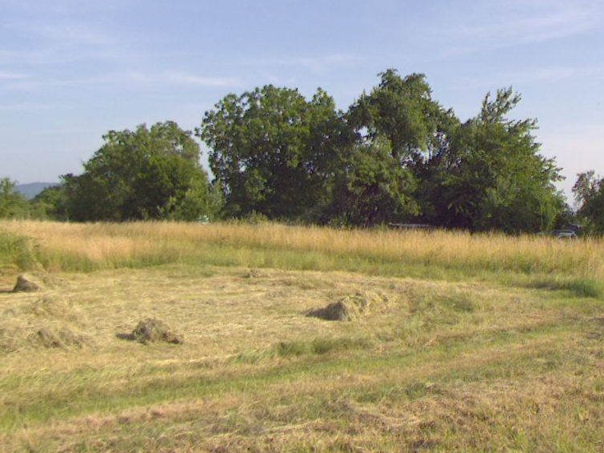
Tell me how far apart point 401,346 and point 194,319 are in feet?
14.1

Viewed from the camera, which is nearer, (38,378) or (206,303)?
(38,378)

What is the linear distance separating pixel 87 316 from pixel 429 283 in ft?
29.4

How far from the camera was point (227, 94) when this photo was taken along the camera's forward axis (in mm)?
66017

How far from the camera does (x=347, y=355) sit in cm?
1135

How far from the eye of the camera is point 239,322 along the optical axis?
47.0 ft

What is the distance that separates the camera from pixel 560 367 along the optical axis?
9933mm

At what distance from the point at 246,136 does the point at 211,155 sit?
4.24m

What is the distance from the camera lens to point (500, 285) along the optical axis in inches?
792

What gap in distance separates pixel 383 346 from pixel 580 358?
118 inches

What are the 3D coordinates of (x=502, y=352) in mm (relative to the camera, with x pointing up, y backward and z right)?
(-1737, -11237, 2883)

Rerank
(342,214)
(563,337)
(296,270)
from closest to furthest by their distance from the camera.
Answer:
(563,337), (296,270), (342,214)

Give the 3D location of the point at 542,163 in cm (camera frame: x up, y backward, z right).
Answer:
(383, -4973, 1531)

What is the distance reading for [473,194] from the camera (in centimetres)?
4640

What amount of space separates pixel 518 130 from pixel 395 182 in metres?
8.33

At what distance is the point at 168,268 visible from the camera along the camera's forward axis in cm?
2475

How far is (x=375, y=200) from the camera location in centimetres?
4786

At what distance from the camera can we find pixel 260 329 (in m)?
13.9

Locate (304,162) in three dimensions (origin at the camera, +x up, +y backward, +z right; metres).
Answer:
(5.21, -68.04, 0.30)

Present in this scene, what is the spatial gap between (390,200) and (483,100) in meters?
7.88

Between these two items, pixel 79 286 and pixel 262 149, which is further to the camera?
pixel 262 149

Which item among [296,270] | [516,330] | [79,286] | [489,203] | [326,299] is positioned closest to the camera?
[516,330]

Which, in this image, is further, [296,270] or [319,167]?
[319,167]
